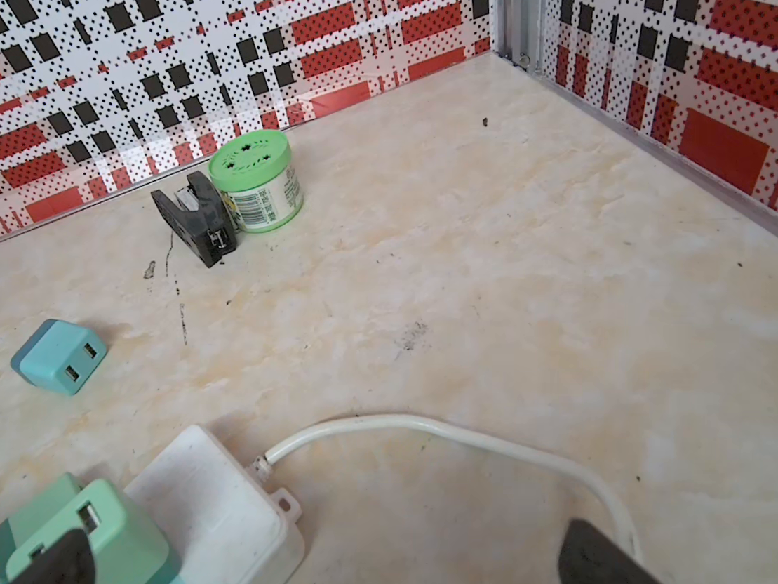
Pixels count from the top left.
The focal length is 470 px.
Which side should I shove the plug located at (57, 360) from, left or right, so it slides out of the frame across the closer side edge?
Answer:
right
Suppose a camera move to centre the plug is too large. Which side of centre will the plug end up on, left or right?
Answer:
right
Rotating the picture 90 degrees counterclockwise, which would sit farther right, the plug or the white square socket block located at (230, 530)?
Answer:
the white square socket block
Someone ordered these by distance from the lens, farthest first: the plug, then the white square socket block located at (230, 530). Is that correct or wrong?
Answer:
correct
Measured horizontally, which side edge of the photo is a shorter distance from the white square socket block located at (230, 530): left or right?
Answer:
left
